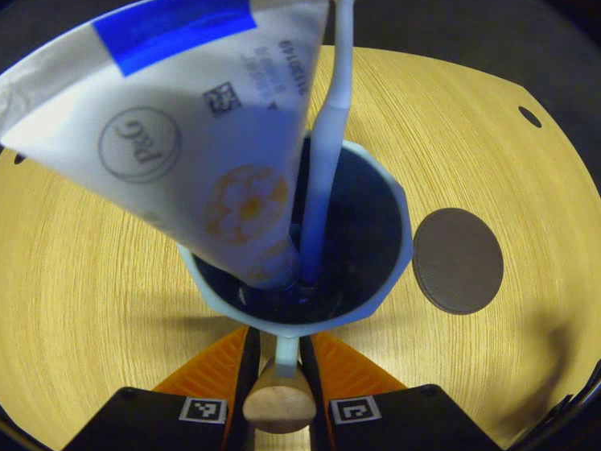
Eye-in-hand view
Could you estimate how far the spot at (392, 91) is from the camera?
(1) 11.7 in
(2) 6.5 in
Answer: (1)
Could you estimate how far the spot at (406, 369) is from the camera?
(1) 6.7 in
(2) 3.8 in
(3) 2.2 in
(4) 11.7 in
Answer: (1)
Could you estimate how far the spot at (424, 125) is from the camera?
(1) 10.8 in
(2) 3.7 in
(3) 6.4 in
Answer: (1)
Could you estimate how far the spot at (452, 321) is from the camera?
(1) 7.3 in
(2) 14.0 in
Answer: (1)
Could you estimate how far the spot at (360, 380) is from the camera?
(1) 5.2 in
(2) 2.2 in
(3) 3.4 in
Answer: (3)
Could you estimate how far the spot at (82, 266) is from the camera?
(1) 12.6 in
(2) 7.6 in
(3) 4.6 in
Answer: (2)
